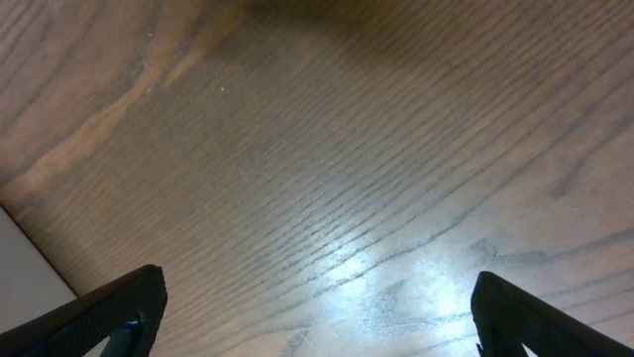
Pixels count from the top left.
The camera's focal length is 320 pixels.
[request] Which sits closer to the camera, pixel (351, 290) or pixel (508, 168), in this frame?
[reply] Pixel (508, 168).
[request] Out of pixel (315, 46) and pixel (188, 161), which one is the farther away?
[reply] Pixel (188, 161).
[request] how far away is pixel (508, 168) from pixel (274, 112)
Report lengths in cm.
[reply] Approximately 13.3 centimetres.
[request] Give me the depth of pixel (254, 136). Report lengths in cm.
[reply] Approximately 18.9 centimetres.
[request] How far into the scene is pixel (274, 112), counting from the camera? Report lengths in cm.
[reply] Approximately 18.3 centimetres.
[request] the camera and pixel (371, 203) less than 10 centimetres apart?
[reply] No.
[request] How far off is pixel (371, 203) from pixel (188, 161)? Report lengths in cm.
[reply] Approximately 11.5 centimetres.
